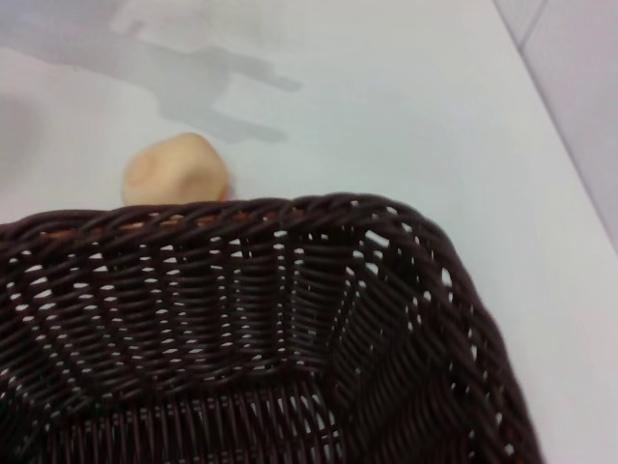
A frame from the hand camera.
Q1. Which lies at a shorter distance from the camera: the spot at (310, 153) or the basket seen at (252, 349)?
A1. the basket seen at (252, 349)

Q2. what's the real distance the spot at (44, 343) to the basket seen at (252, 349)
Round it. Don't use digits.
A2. three inches

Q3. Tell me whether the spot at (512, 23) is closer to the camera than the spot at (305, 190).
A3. no

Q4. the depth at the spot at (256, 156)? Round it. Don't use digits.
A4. fifteen inches

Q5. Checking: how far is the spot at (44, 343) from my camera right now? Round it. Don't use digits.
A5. nine inches

